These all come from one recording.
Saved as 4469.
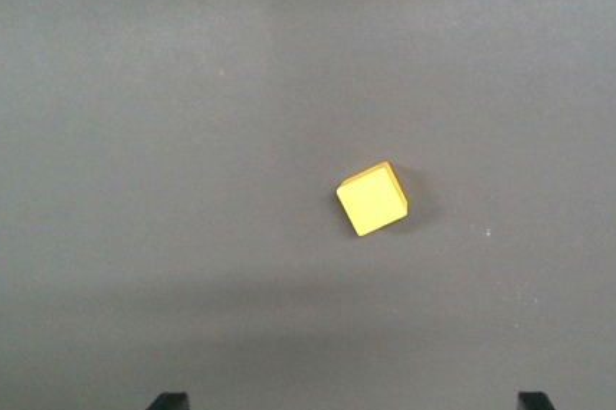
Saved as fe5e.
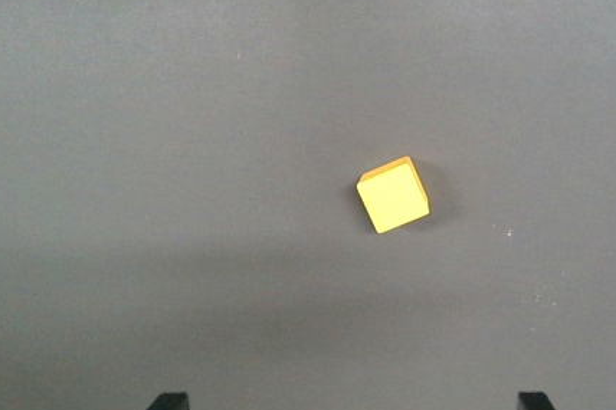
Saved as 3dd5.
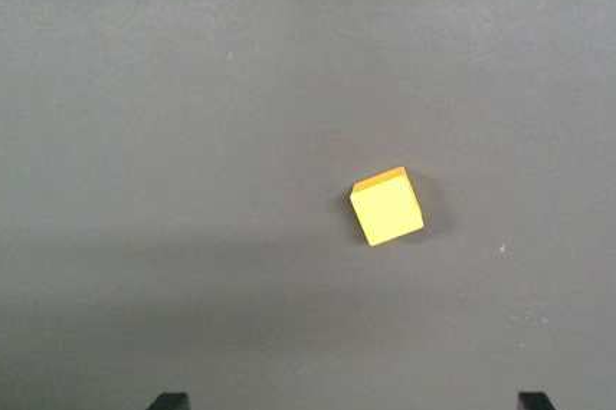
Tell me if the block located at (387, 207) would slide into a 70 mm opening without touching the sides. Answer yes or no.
yes
